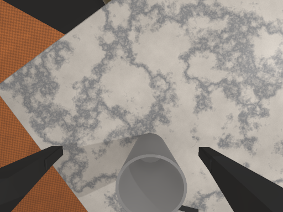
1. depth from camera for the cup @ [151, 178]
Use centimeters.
The depth is 25.4 cm.
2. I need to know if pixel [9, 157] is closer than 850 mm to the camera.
No.
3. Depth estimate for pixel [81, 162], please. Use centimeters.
30.1 cm.
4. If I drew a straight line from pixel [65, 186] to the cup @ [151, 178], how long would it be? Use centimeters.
Approximately 105.1 cm.
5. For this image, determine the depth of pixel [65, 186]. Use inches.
43.6 in.
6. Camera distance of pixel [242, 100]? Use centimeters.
27.8 cm or so.
